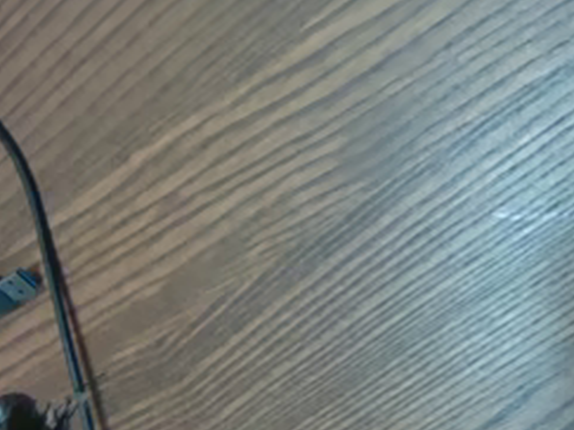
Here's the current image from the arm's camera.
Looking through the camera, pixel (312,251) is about 30.7 cm away.
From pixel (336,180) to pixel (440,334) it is 7.2 cm.
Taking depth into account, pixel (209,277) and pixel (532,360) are 13.6 cm apart.
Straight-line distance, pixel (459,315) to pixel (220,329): 10.1 cm.
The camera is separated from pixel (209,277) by 33.0 cm.
